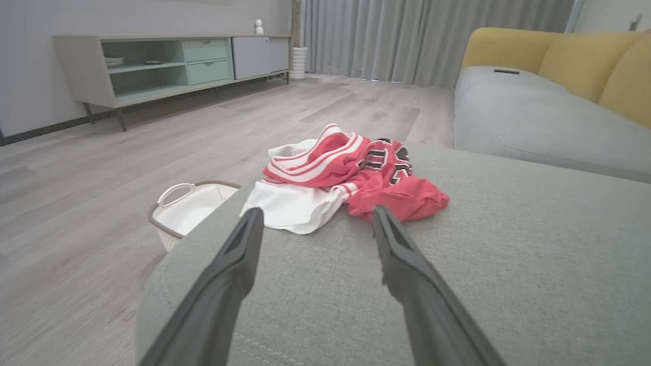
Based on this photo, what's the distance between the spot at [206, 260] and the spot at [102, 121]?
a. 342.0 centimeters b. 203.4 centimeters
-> b. 203.4 centimeters
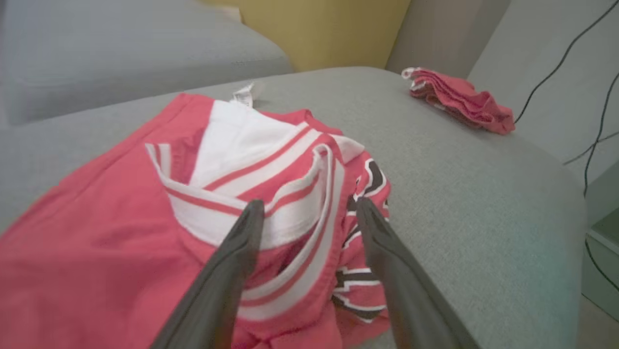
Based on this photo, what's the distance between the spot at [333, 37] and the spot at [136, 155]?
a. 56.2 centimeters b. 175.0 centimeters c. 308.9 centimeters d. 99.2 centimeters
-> a. 56.2 centimeters
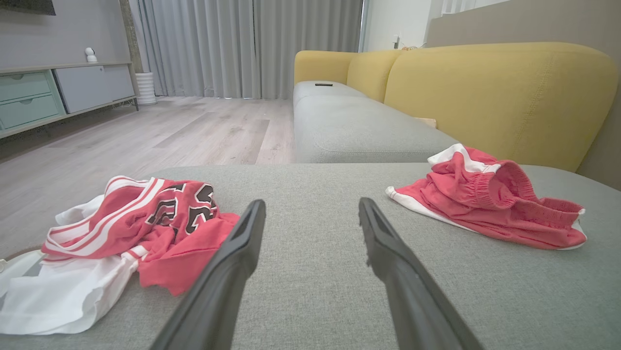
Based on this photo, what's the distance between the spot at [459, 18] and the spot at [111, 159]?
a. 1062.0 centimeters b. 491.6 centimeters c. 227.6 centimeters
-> c. 227.6 centimeters
